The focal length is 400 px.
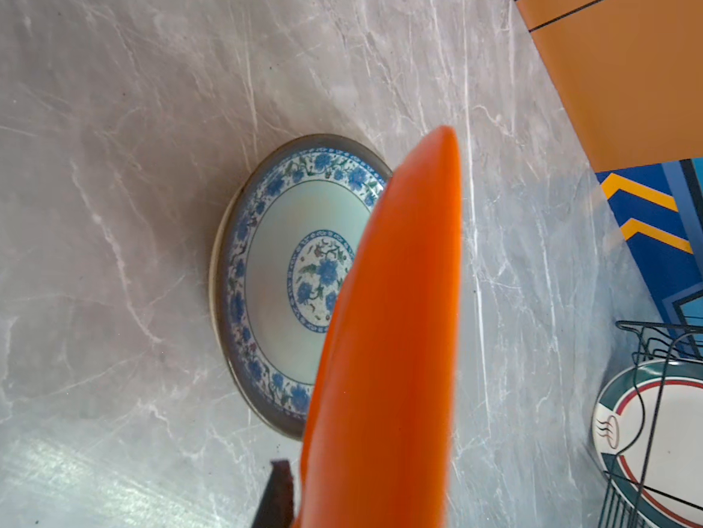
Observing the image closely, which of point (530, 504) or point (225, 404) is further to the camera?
point (530, 504)

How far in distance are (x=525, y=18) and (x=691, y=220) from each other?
0.326 meters

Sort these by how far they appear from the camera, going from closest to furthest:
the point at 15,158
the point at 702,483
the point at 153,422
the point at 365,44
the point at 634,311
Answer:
the point at 15,158 < the point at 153,422 < the point at 365,44 < the point at 702,483 < the point at 634,311

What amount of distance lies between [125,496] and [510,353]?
1.070 ft

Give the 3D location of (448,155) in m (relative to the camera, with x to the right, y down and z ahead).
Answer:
(0.021, -0.023, 0.092)

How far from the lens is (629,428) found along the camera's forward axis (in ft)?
1.627

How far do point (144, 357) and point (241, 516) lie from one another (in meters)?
0.099

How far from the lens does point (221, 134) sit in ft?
0.672

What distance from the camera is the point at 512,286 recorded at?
0.390 metres

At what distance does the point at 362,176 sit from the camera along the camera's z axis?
0.242m

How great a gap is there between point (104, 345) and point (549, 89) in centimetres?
45.4

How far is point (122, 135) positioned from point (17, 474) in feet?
0.453

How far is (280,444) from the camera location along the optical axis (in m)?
0.231

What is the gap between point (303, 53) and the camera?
0.776ft

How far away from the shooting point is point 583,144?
0.516m

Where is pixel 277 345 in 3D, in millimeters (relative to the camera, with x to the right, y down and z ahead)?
(-39, 39, 204)

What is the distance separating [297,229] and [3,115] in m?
0.132

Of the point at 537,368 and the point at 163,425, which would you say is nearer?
the point at 163,425

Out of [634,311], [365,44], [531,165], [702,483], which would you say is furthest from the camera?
[634,311]

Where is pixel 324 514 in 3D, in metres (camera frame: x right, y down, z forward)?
(-0.005, 0.037, 0.066)

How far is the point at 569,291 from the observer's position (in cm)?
46.6

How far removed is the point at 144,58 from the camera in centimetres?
17.9

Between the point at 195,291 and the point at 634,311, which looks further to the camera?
the point at 634,311
